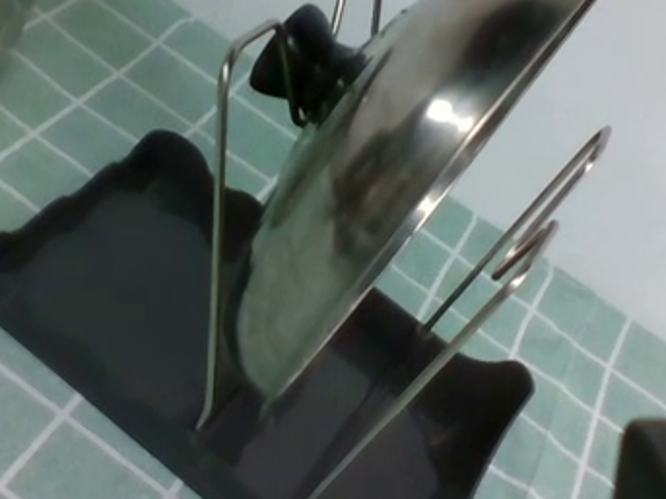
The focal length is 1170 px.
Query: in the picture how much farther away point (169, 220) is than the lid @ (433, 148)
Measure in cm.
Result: 20.5 centimetres
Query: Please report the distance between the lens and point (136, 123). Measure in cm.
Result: 55.5 centimetres
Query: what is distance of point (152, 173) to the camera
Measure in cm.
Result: 52.7 centimetres
